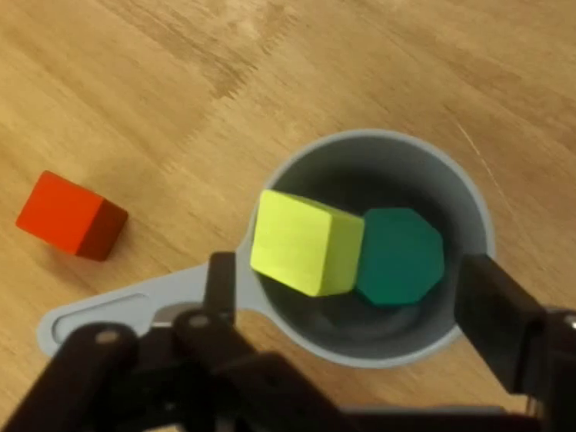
dist the yellow block near (x=304, y=245) to pixel (x=341, y=90)?
0.11 m
dist the green block near (x=402, y=255) to pixel (x=571, y=3)?
0.16 m
dist pixel (x=481, y=35) to pixel (x=463, y=396)?
0.17 m
dist pixel (x=228, y=78) to pixel (x=179, y=404)?
0.20 m
